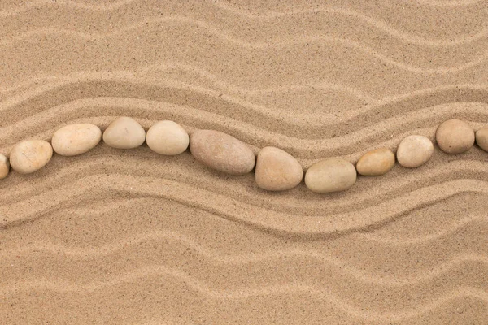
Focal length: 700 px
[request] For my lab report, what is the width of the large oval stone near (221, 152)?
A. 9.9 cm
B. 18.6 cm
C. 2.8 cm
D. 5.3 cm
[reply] C.
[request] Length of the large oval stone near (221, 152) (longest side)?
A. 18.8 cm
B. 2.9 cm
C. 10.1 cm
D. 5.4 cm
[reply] D.
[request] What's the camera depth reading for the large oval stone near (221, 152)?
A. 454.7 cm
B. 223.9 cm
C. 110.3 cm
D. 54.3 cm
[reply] D.
